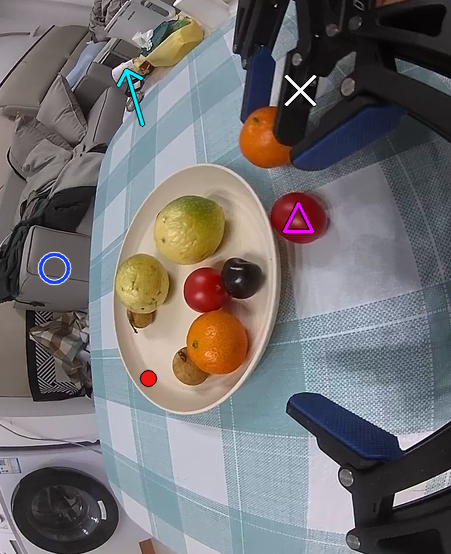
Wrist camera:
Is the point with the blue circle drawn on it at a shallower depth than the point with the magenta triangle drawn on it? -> no
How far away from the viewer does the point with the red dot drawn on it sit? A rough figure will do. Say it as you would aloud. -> twenty-two centimetres
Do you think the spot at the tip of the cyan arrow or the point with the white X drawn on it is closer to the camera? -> the point with the white X drawn on it
